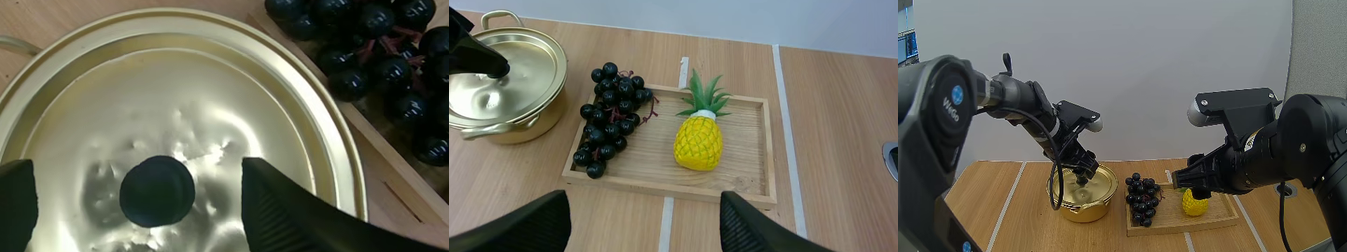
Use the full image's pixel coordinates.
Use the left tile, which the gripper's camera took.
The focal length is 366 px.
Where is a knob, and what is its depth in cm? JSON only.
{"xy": [156, 189], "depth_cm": 12.8}
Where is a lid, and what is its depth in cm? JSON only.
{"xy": [179, 104], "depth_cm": 16.4}
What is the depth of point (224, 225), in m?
0.148
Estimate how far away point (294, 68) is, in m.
0.164
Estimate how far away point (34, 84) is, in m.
0.167
